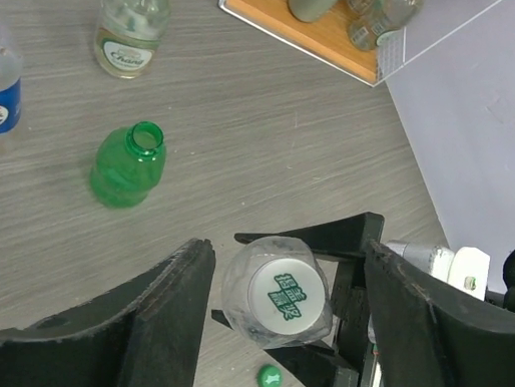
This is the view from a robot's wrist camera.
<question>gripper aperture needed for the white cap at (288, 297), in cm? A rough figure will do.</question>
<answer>around 3 centimeters</answer>
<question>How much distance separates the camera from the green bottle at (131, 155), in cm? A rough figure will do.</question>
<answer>around 32 centimeters</answer>
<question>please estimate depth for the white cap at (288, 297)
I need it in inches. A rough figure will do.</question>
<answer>around 6 inches</answer>
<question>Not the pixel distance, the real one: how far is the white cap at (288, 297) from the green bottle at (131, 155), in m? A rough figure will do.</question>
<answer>around 0.23 meters</answer>
